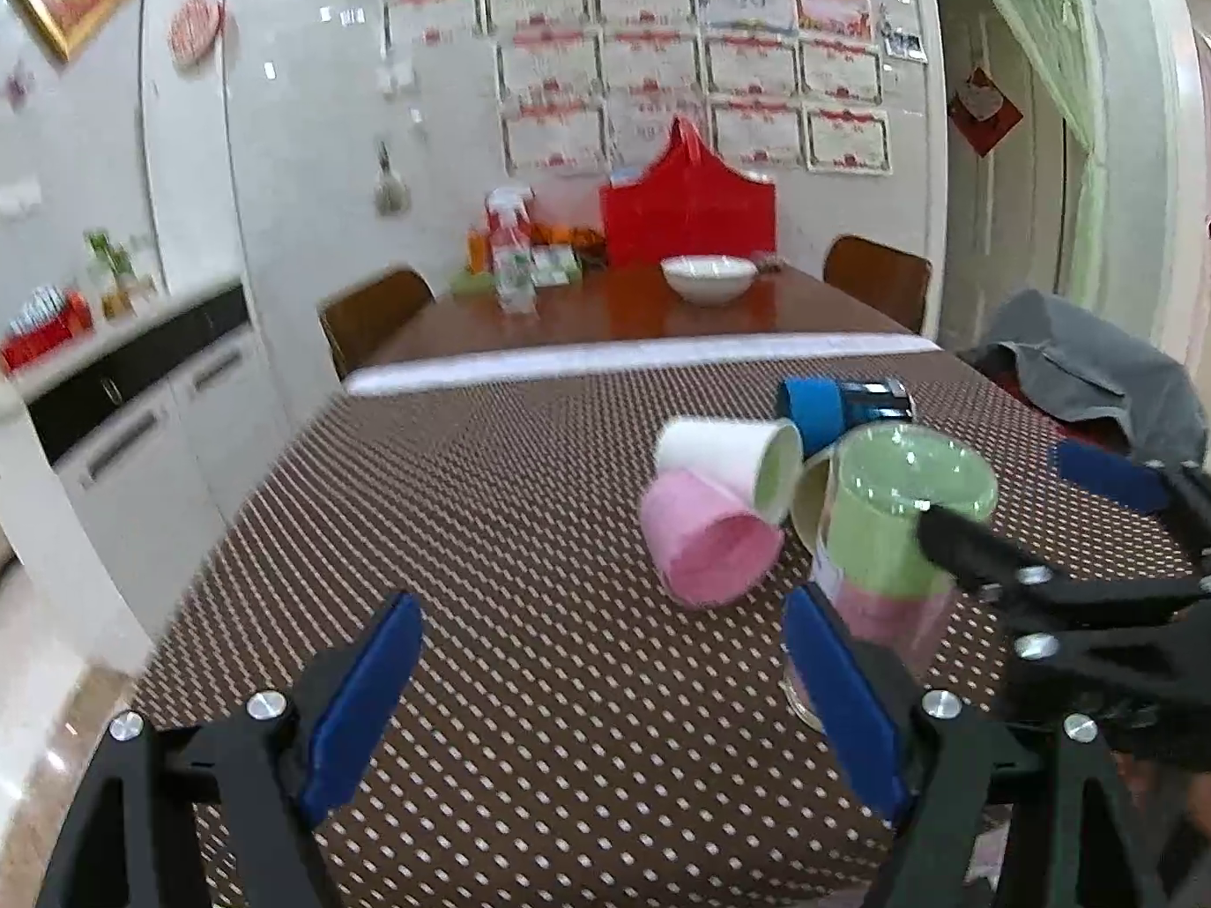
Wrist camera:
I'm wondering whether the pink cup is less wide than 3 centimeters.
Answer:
no
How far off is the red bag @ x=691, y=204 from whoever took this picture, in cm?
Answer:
115.2
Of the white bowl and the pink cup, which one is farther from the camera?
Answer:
white bowl
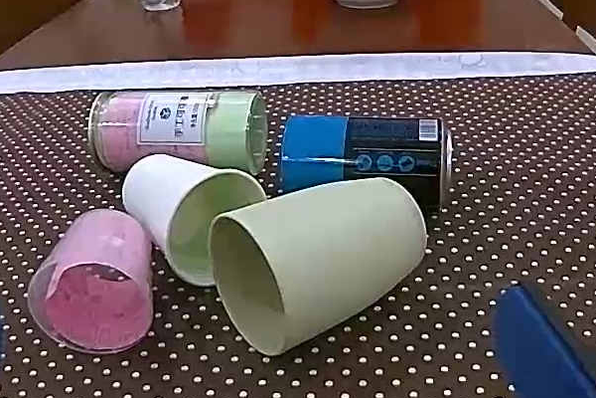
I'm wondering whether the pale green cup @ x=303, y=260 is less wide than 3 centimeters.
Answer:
no
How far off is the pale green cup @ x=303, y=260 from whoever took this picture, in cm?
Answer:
28.3
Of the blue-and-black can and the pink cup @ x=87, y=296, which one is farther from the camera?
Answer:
blue-and-black can
